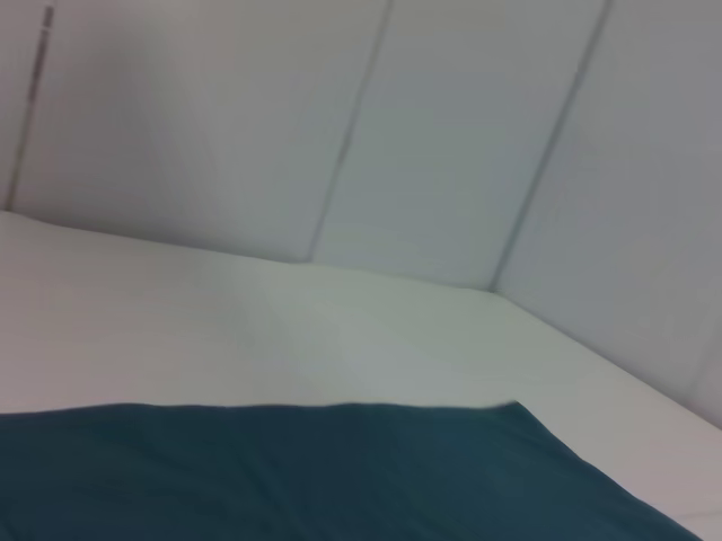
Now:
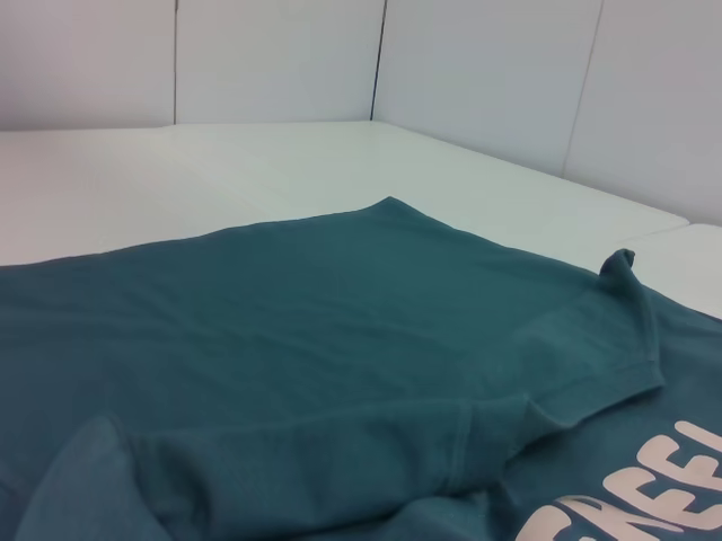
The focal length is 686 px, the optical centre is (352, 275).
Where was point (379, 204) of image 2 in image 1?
[505, 408]
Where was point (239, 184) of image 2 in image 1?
[363, 345]
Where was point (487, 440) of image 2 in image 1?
out of view
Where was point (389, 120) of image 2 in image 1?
[513, 296]
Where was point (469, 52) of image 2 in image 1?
[613, 255]
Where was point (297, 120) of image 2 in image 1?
[423, 277]
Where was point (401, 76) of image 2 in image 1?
[535, 257]
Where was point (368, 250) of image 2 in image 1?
[487, 465]
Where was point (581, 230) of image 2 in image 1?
[713, 489]
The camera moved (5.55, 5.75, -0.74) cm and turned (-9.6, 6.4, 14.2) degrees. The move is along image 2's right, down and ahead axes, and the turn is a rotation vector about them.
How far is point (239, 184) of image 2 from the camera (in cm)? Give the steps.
Same point in image 1: (363, 345)
Lens distortion: small
Without the rotation = (363, 345) rotated by (9.6, -6.4, -14.2) degrees = (290, 236)
Disparity in y = 236 - 184 = 52 px
Pixels from centre = 236 - 275 = -39 px
Depth = (focal length · move down - pixels from centre · move ahead) / disparity = (686 · 5.75 - (-39) · (-0.74)) / 52 = (3944.5 - 28.86) / 52 = 3915.64 / 52 = 75.3 cm
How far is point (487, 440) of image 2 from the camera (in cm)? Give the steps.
Same point in image 1: out of view, so can't triangulate
Depth ≈ 34.9 cm
